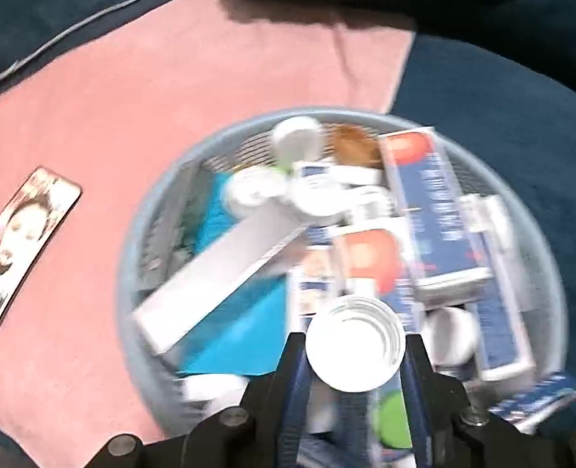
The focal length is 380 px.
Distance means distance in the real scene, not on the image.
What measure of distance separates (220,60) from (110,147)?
7.49 inches

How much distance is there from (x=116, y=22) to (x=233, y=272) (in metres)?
0.560

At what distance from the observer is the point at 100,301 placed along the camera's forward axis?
0.258 metres

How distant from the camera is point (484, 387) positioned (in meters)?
0.149

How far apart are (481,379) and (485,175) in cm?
14.8

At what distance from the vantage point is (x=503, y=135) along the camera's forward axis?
1.264 ft

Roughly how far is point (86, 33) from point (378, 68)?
0.441 metres

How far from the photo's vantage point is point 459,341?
0.163 meters

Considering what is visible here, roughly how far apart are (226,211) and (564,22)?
590 mm

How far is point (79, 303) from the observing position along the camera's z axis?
25.7 cm

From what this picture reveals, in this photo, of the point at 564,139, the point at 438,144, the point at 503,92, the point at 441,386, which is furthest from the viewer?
the point at 503,92

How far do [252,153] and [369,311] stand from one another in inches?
6.66

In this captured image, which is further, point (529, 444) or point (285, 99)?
point (285, 99)

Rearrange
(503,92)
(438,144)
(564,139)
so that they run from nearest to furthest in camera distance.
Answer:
(438,144) → (564,139) → (503,92)

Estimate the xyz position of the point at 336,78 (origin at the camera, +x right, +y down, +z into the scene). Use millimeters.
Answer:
(53, -189, 437)

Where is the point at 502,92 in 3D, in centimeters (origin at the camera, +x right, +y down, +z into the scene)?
(28.7, -20.2, 44.3)

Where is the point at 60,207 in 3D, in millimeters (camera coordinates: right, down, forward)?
(-208, -26, 302)

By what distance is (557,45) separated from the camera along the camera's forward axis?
441 millimetres

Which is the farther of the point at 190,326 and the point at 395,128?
the point at 395,128

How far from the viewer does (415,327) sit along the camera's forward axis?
0.565ft

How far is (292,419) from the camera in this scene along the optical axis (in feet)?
0.292

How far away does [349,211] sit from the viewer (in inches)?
8.19

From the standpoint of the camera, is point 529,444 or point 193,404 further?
point 193,404
